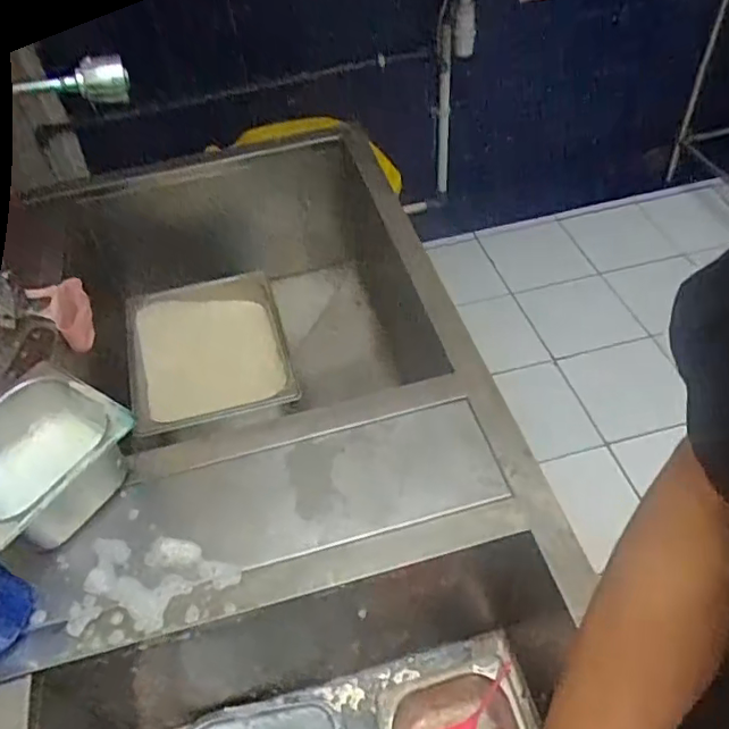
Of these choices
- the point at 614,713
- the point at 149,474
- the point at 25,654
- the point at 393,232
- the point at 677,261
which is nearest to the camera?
the point at 614,713

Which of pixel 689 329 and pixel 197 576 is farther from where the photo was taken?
pixel 197 576

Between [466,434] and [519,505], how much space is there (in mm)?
117

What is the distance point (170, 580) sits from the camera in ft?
2.174

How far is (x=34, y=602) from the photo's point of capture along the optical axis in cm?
65.3

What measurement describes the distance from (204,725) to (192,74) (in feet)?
4.521

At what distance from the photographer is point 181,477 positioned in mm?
765

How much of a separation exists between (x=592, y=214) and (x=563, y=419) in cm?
99.4

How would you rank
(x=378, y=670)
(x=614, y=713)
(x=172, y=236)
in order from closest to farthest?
1. (x=614, y=713)
2. (x=378, y=670)
3. (x=172, y=236)

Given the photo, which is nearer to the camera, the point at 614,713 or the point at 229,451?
the point at 614,713

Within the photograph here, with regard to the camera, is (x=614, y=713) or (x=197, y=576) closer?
(x=614, y=713)

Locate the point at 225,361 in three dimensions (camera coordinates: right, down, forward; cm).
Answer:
(-26.4, -0.5, 120.4)

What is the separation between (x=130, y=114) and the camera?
140.0cm

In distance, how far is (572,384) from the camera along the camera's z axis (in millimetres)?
2018

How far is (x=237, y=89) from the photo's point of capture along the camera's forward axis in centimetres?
156.5

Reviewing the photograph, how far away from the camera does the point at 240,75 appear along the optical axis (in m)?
1.504

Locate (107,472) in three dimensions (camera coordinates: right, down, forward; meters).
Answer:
(-0.285, 0.120, 0.703)

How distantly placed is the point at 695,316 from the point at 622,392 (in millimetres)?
1782

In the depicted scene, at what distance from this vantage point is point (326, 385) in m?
1.318

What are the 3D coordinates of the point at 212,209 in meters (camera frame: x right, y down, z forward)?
(-0.363, -0.372, 1.521)

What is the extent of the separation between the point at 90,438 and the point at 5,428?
0.091 m

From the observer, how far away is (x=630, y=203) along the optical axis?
2535 millimetres

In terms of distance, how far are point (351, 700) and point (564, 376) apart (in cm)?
138.3
